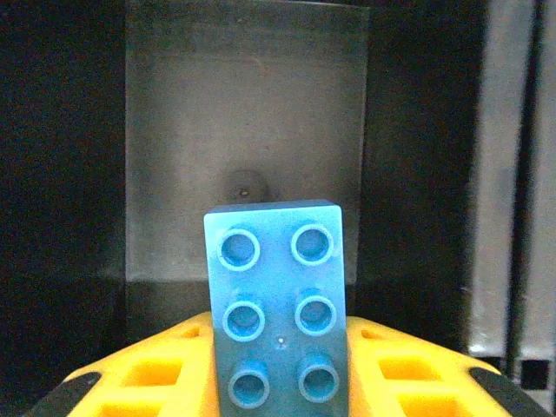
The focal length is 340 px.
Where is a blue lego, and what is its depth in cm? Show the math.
Pixel: (274, 254)
Edges: (212, 314), (344, 307)
Size in the image = √((344 − 212)² + (314 − 307)²) = 132 px
Actual size ≈ 3.0 cm
Distance from the camera = focal length × actual size / size in the image = 340 × 3.0 / 132 = 7.7 cm
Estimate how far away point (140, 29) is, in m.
0.135
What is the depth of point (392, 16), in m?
0.119
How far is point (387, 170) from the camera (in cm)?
11.9
